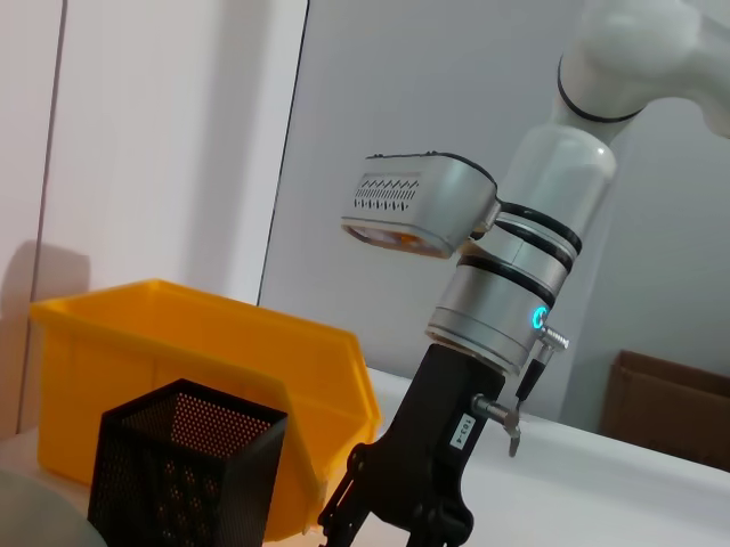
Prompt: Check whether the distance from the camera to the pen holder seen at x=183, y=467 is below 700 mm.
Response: Yep.

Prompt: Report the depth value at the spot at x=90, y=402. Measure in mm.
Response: Around 463 mm.

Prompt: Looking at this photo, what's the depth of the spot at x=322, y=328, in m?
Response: About 0.547 m from the camera.

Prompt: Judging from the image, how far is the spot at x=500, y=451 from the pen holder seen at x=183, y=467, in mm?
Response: Just about 429 mm.

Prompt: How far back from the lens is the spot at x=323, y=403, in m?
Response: It's about 0.549 m away.

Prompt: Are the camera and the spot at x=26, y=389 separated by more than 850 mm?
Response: Nope.

